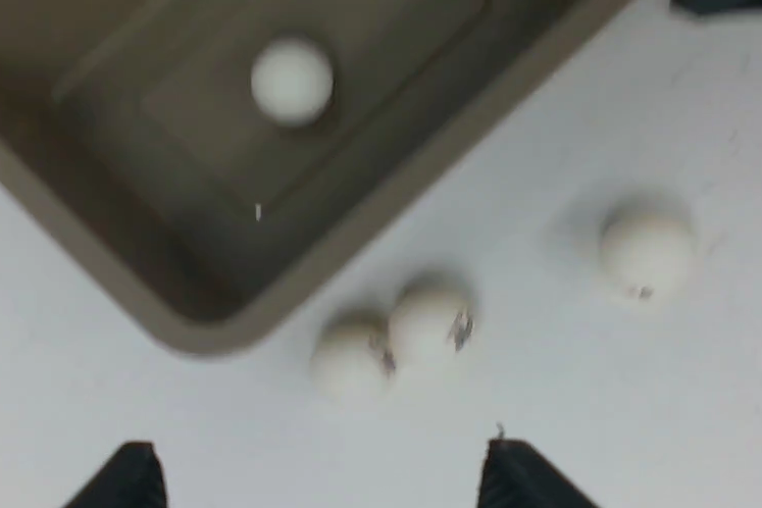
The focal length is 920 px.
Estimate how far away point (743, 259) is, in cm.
44.0
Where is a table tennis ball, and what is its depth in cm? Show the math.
Position in the image: (293, 67)
Edge pixels: (292, 37), (292, 127)
Apparent size = 127 - 37 = 90 px
Physical size: about 4.6 cm
Depth = focal length * physical size / apparent size = 920 * 4.6 / 90 = 47.0 cm
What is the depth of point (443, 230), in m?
0.466
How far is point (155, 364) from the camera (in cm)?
47.0
